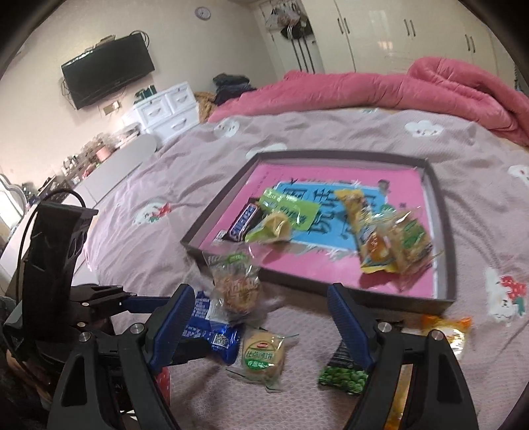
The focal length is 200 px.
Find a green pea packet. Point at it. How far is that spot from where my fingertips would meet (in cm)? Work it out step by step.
Where the fingertips would meet: pixel (263, 287), depth ≈ 12.9 cm
Green pea packet: pixel (302, 212), depth ≈ 24.8 cm
Ahead = object depth - fingertip depth = 24.8 - 12.9 = 11.9 cm
Right of the fingertips ≈ 4.8 cm
Down from the fingertips ≈ -5.9 cm
Straight-line distance = sqrt(ahead^2 + right^2 + down^2) = sqrt(11.9^2 + 4.8^2 + (-5.9)^2) = 14.1 cm
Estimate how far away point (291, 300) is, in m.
0.18
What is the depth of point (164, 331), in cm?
7.1
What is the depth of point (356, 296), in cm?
14.7
